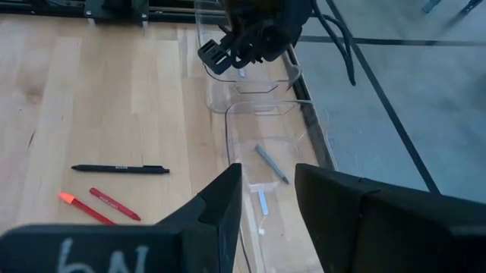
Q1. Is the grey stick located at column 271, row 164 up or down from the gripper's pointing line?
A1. down

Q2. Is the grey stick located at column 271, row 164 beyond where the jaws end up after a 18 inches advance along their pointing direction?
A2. no

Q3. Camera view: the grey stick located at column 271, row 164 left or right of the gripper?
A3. right

